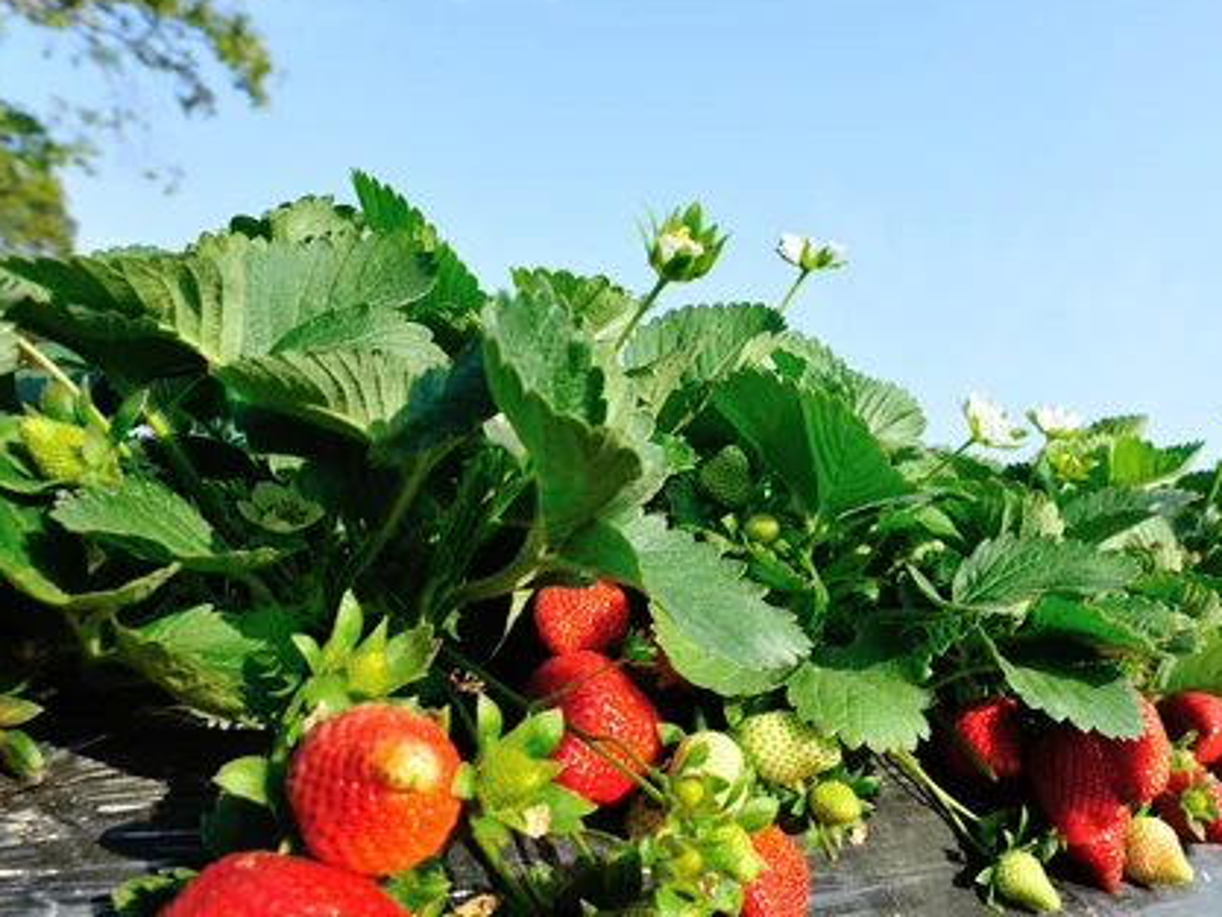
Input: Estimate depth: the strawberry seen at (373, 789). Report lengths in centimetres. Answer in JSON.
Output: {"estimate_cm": 24.5}
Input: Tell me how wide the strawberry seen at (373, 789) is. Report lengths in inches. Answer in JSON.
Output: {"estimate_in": 1.3}
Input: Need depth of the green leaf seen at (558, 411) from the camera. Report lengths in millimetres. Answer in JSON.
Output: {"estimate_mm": 247}
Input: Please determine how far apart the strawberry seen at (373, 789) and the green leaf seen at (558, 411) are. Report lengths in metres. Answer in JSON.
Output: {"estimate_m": 0.085}
